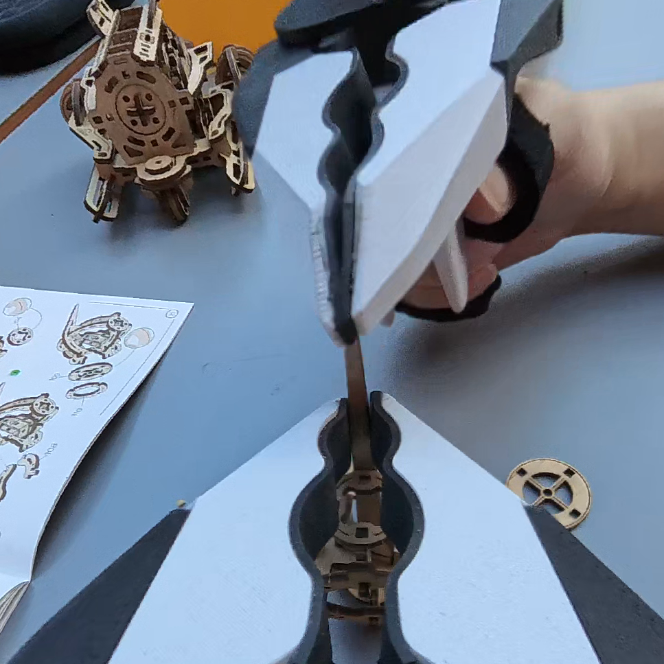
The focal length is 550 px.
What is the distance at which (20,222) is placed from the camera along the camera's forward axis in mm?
382

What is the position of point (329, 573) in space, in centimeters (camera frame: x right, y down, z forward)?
(-0.1, 6.7, 14.0)

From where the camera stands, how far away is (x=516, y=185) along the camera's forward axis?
0.16 metres

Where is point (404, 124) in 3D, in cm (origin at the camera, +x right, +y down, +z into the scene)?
(1.5, -3.9, 12.4)

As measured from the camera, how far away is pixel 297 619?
0.226 ft

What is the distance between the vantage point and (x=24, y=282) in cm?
33.5

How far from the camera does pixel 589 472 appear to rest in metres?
0.19

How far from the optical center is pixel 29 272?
1.119 feet

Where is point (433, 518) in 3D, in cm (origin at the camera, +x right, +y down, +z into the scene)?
(1.7, 3.2, 8.8)

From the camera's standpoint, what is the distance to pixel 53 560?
20.0 centimetres

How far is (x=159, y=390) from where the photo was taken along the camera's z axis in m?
0.26

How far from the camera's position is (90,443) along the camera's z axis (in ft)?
0.74
